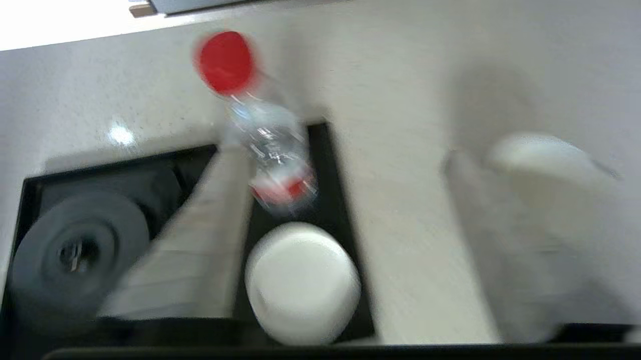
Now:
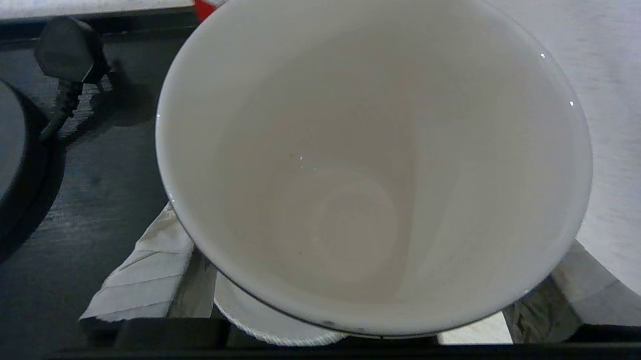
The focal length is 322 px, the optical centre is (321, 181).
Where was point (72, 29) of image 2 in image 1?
[160, 162]
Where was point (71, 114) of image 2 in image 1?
[162, 210]
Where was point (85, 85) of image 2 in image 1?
[166, 189]
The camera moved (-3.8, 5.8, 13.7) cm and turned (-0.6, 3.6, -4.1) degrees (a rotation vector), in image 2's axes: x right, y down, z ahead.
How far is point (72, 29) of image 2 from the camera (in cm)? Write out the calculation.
In image 1: (160, 162)
Lens distortion: small
With the camera's turn undone = (160, 162) rotated by (0.6, -3.6, 4.1) degrees = (136, 145)
Parallax in y = 145 - 29 = 116 px
Pixels from centre = 145 - 181 = -36 px
Depth = (focal length * move down - pixels from centre * move ahead) / parallax = (322 * 5.8 - (-36) * 13.7) / 116 = (1867.6 - (-493.2)) / 116 = 2360.8 / 116 = 20.4 cm
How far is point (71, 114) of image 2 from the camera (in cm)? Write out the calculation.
In image 1: (162, 210)
Lens distortion: small
With the camera's turn undone = (162, 210) rotated by (0.6, -3.6, 4.1) degrees = (135, 195)
Parallax in y = 195 - 114 = 81 px
Pixels from centre = 195 - 181 = 14 px
Depth = (focal length * move down - pixels from centre * move ahead) / parallax = (322 * 5.8 - 14 * 13.7) / 81 = (1867.6 - 191.8) / 81 = 1675.8 / 81 = 20.7 cm
